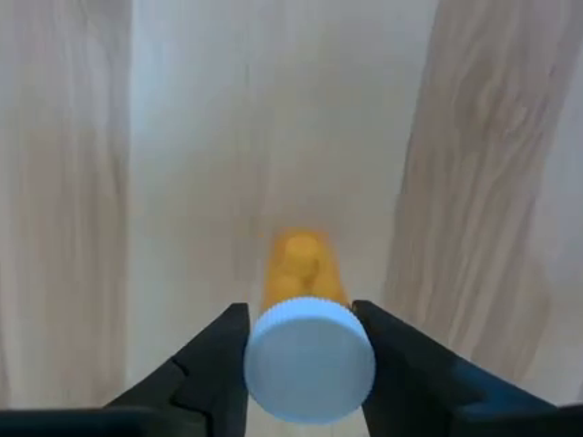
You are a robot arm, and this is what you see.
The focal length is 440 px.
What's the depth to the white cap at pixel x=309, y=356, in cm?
Approx. 8 cm.
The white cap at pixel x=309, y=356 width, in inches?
Approx. 1 in.
